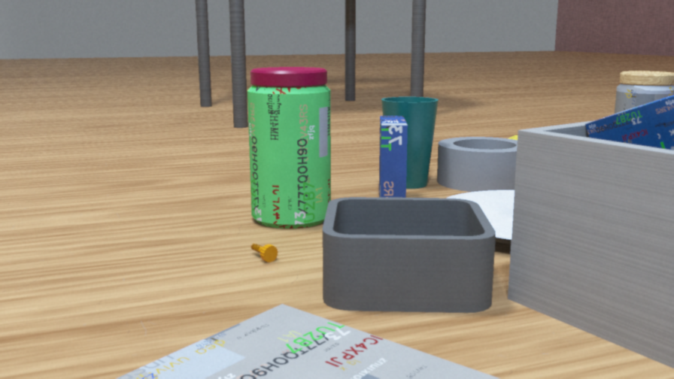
The camera's distance to the cup at 417,134 comes out to 78.0 cm.
The camera's distance to pixel 375,264 comes out to 44.7 cm.
The camera's distance to the bin at 408,259 comes out to 44.5 cm.
The camera's distance to the bolt at 265,252 comes out to 54.5 cm.
The camera's distance to pixel 614,136 comes out to 45.3 cm.
